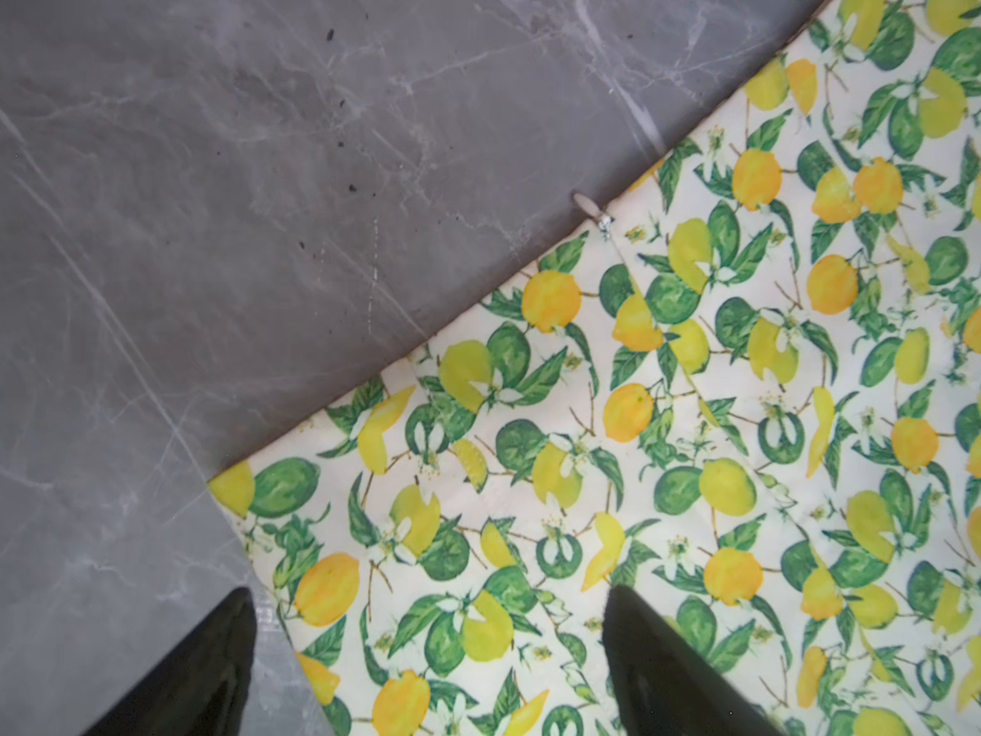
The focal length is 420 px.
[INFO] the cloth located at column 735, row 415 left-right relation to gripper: Right
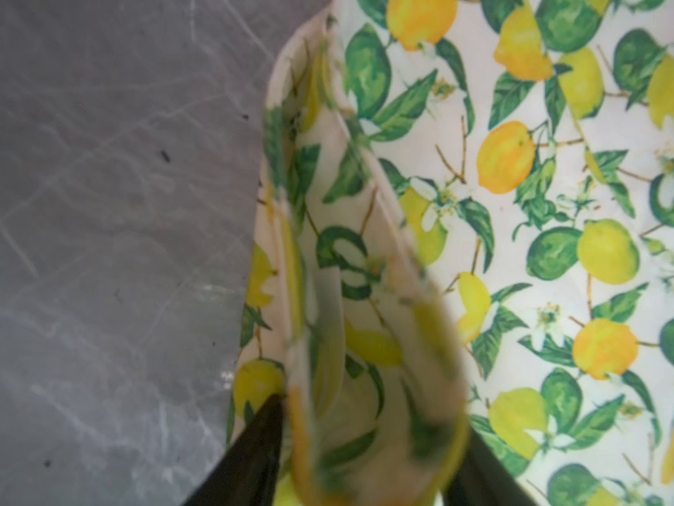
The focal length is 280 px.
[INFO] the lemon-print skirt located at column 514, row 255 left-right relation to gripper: Right
